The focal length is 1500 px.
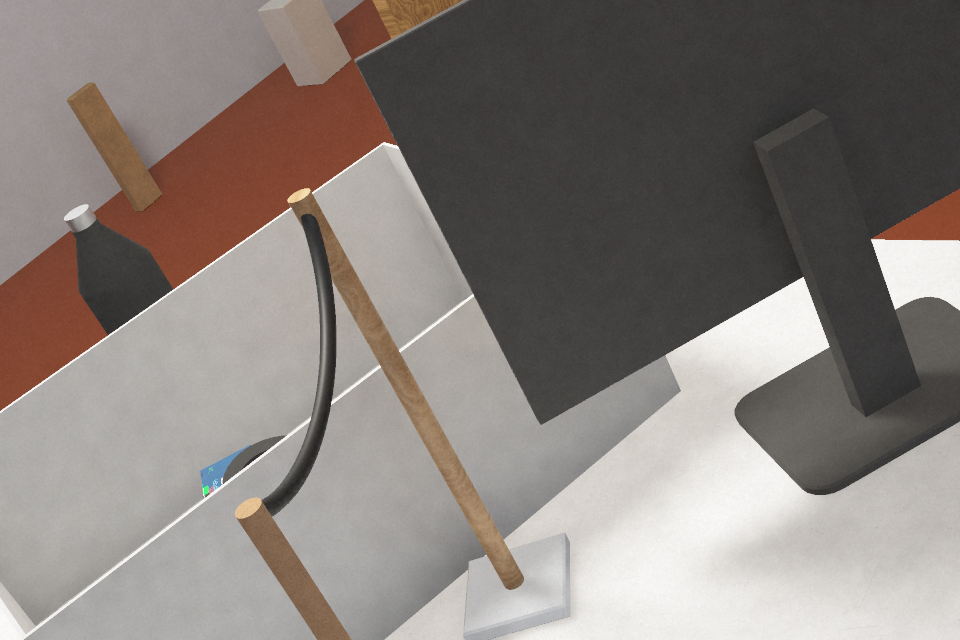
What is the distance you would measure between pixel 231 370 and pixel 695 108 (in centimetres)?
67.7

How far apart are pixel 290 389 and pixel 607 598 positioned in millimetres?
548

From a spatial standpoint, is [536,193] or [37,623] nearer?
[536,193]

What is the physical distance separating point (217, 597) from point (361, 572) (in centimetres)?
13.1

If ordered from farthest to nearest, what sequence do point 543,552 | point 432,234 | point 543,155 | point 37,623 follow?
1. point 432,234
2. point 37,623
3. point 543,552
4. point 543,155

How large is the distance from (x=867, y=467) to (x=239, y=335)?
70.2cm

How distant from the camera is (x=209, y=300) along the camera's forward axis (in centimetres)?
158.3

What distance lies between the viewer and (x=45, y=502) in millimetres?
1539

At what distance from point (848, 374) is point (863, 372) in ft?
0.041

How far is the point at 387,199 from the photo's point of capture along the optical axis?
1.669 m

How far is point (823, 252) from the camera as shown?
119.4 centimetres

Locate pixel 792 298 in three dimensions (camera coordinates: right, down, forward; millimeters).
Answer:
(309, -21, 1479)

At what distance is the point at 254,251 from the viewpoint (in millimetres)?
1598

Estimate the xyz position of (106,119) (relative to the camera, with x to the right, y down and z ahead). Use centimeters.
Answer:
(-105.3, -56.5, 422.3)

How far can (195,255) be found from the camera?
3.893m

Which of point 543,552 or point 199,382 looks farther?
point 199,382

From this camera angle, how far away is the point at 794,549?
1193 millimetres

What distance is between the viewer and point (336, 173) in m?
3.948

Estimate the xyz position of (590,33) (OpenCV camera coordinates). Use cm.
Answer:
(8.1, -20.9, 109.3)

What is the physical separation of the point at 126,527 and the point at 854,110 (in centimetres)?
87.7

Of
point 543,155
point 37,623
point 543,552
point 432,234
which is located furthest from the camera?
point 432,234

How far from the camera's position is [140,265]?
63.64 inches

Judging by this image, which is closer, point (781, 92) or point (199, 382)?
point (781, 92)
